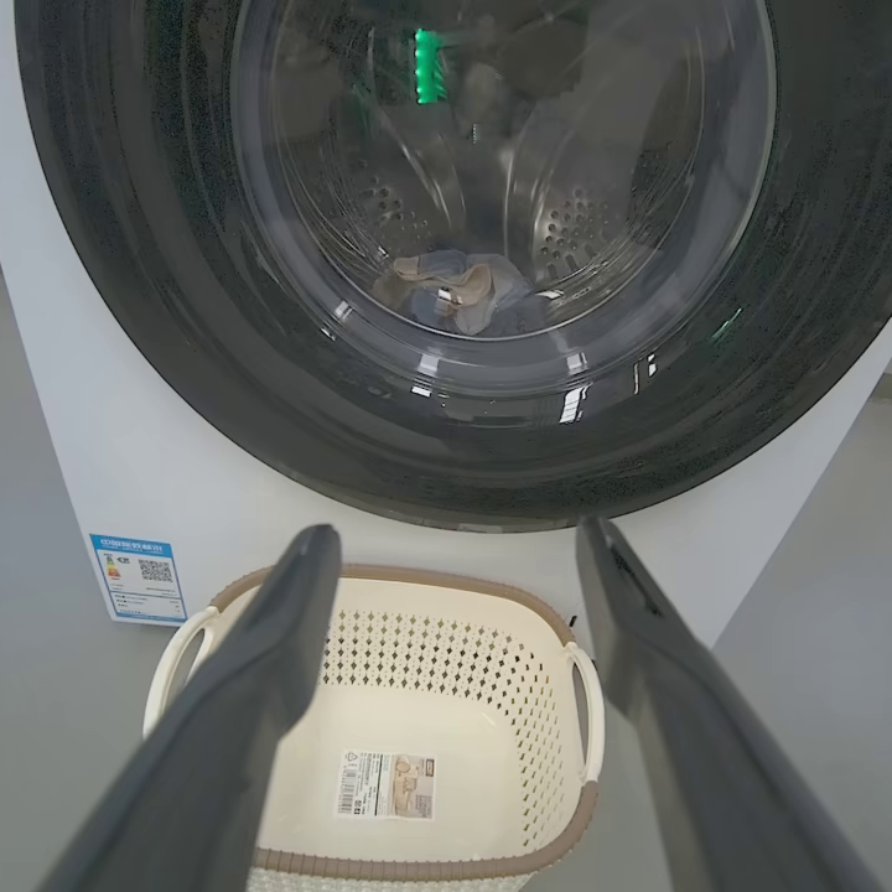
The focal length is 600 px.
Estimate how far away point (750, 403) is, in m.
0.374
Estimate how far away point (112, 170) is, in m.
0.298
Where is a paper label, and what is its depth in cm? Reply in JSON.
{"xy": [385, 778], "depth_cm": 48.1}
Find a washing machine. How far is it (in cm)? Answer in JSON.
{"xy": [325, 311], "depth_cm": 38.5}
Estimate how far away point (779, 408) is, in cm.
37.3
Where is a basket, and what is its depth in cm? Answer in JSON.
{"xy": [446, 704], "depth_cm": 54.1}
